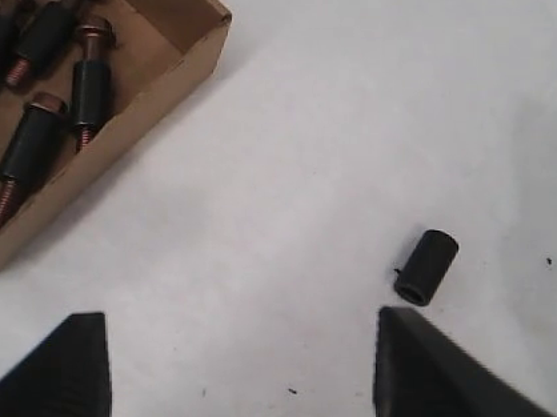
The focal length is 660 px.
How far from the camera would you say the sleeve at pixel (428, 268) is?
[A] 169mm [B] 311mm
[B] 311mm
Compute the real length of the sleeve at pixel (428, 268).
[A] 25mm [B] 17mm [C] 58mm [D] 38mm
[D] 38mm
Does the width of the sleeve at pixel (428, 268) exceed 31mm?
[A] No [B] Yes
[A] No
